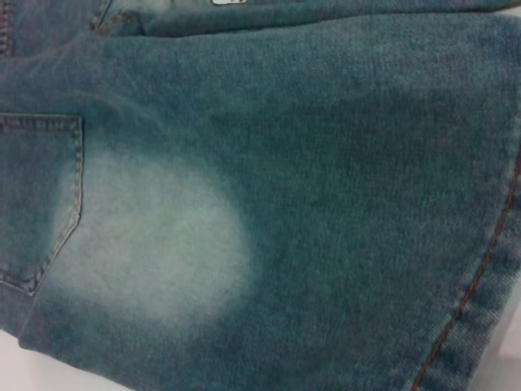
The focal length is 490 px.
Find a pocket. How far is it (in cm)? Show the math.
Location: (41, 146)
Edge pixels: (41, 115), (41, 282)
Size in pixels = 282 - 115 = 167 px
True size: about 10.7 cm
Depth = focal length * true size / size in pixels = 490 * 10.7 / 167 = 31.4 cm
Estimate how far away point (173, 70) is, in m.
0.249
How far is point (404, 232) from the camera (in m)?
0.201
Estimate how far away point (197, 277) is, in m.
0.250
